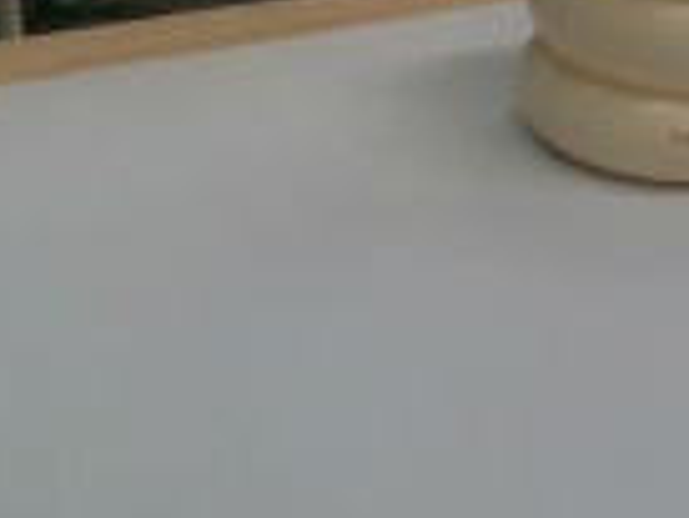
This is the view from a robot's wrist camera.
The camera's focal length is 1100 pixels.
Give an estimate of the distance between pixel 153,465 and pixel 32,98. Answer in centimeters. about 22.0 cm
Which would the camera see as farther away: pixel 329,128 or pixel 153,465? pixel 329,128
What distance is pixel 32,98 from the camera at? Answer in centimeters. about 43.0 cm
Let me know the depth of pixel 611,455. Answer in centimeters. about 26.4 cm
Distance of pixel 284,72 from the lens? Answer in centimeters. about 45.6 cm
